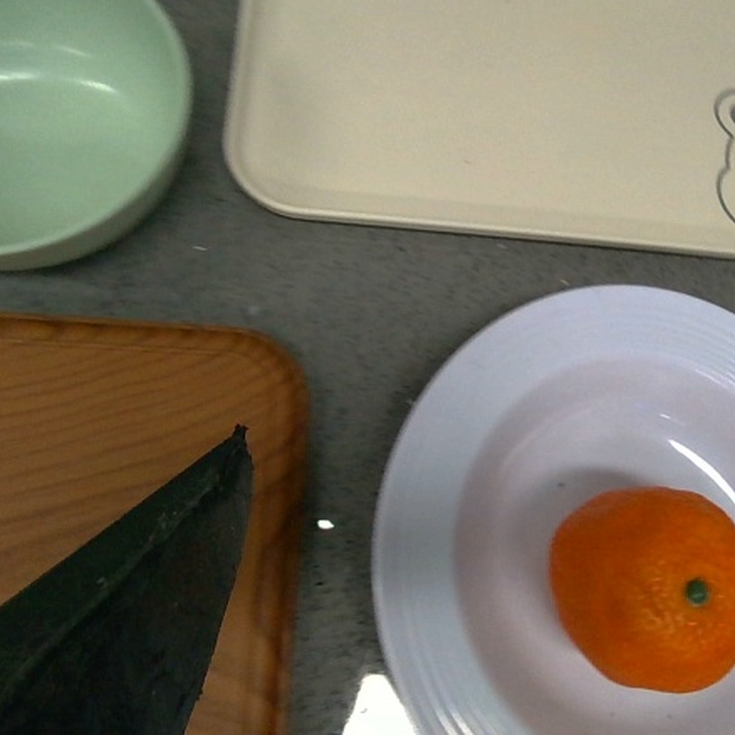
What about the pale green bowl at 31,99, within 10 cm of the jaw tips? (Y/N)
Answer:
N.
